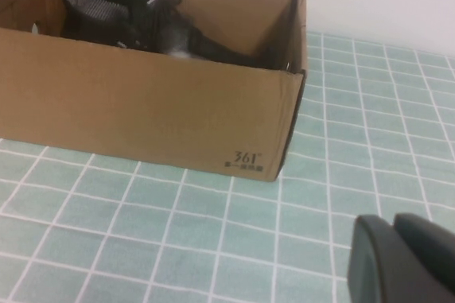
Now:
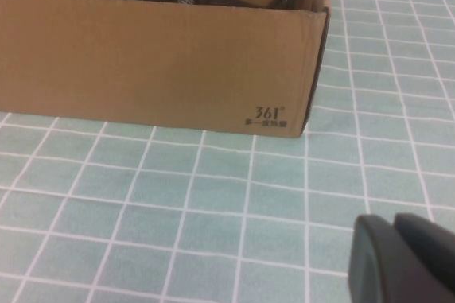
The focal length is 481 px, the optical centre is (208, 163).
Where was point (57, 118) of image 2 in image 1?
[47, 147]
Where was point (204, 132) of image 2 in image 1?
[185, 170]
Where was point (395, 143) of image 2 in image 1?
[361, 193]
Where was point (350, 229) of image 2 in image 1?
[314, 272]
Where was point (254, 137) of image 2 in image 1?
[232, 179]
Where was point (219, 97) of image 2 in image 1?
[202, 140]
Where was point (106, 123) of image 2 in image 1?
[93, 155]
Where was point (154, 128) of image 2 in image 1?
[139, 163]
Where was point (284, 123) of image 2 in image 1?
[260, 168]
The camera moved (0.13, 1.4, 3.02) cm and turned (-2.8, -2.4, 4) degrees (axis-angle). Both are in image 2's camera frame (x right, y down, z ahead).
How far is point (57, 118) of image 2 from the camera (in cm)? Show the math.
Same point in image 1: (47, 147)
Lens distortion: small
Without the rotation = (47, 147) rotated by (2.8, 2.4, -4) degrees = (67, 134)
Shift in y = 134 - 118 = 16 px
Pixels from centre = 134 - 163 = -29 px
Depth = (focal length · move down - pixels from centre · move ahead) / shift = (481 · 1.4 - (-29) · 3.02) / 16 = (673.4 - (-87.58)) / 16 = 760.98 / 16 = 47.6 cm
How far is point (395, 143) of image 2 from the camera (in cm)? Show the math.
Same point in image 1: (361, 193)
Lens distortion: small
Without the rotation = (361, 193) rotated by (2.8, 2.4, -4) degrees = (384, 158)
Shift in y = 158 - 143 = 15 px
Pixels from centre = 158 - 163 = -5 px
Depth = (focal length · move down - pixels from centre · move ahead) / shift = (481 · 1.4 - (-5) · 3.02) / 15 = (673.4 - (-15.1)) / 15 = 688.5 / 15 = 45.9 cm
